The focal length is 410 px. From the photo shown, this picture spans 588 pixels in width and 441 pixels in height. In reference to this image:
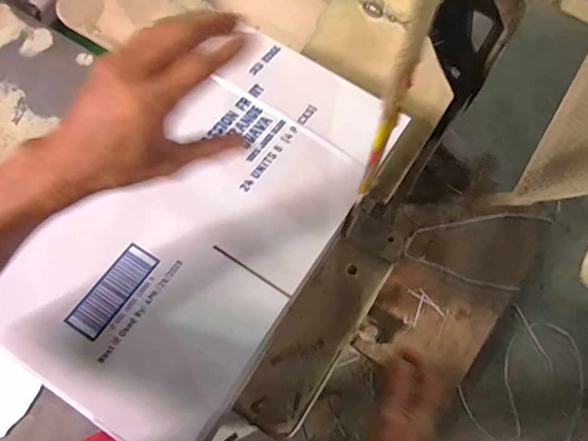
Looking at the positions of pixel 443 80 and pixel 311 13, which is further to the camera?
pixel 311 13

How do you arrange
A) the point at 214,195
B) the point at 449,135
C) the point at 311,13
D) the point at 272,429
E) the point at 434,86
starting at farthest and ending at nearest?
the point at 449,135 → the point at 311,13 → the point at 434,86 → the point at 272,429 → the point at 214,195

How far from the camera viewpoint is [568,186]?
581 mm

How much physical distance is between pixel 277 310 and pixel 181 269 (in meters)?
0.12

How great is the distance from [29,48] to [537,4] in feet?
6.07

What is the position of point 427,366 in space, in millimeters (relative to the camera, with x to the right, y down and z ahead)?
(409, 448, 1237)

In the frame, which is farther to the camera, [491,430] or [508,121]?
[508,121]

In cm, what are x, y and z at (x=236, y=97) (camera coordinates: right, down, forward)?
(-8.0, -17.4, 59.2)

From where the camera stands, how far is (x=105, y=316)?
465 mm

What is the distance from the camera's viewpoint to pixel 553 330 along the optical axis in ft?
4.61

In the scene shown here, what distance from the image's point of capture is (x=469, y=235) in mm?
1370

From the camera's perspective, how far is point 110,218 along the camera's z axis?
19.97 inches

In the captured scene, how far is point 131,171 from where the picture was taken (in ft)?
1.02

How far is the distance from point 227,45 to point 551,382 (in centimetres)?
153.2

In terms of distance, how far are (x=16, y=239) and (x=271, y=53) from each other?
1.479 ft

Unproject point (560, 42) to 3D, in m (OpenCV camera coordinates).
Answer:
(1.076, -0.714, 1.638)

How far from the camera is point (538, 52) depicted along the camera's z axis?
171.1 centimetres

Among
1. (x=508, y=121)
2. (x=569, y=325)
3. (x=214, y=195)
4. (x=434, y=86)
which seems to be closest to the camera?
(x=214, y=195)

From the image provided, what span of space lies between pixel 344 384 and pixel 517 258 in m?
0.72

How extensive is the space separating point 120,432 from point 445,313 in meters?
1.08

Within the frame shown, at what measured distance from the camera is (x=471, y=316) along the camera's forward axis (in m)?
1.29

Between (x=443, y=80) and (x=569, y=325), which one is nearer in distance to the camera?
(x=443, y=80)

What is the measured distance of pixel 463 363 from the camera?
1234 millimetres
